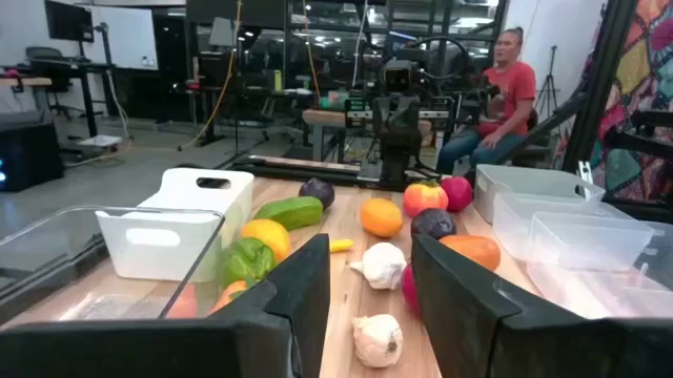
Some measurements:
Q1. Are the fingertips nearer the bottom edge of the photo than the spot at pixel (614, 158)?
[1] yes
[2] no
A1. [1] yes

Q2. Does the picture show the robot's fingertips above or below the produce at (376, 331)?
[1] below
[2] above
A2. [2] above

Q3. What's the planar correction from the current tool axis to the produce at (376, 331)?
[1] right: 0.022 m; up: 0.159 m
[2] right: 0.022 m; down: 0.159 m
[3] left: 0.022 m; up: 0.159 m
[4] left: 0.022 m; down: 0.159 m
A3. [2] right: 0.022 m; down: 0.159 m

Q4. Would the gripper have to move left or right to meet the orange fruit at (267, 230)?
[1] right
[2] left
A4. [2] left

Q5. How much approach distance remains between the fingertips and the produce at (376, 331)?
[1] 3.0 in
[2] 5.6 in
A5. [2] 5.6 in

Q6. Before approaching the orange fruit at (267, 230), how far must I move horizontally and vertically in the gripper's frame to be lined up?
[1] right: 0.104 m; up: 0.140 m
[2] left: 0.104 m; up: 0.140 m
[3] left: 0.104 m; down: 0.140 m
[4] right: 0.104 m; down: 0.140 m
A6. [3] left: 0.104 m; down: 0.140 m

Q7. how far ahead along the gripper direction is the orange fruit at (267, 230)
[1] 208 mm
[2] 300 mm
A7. [2] 300 mm

